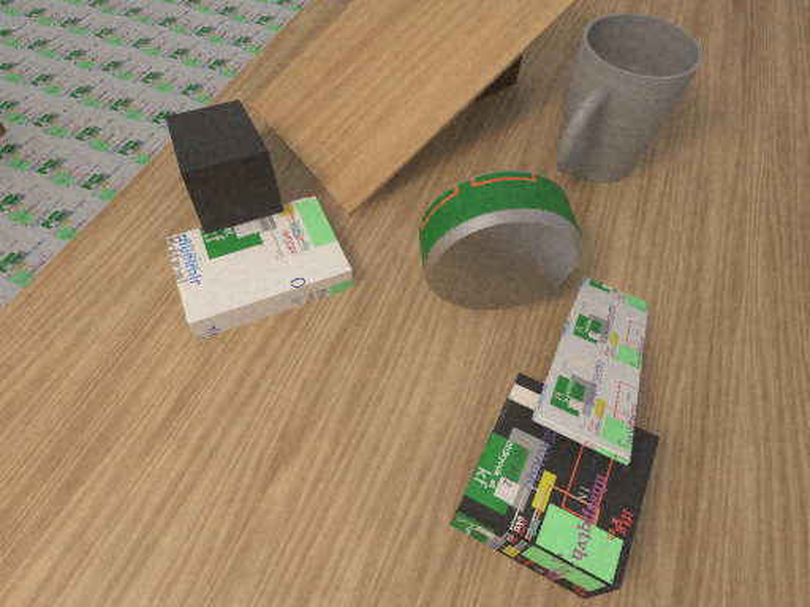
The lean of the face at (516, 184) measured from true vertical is 87°.
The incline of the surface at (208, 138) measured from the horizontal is 14°.
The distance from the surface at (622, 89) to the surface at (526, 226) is 0.13 m.
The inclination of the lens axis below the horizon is 56°.
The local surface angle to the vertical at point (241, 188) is 14°.
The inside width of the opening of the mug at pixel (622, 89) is 0.07 m.
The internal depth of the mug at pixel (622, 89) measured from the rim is 0.08 m.
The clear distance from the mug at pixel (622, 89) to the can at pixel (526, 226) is 0.05 m.
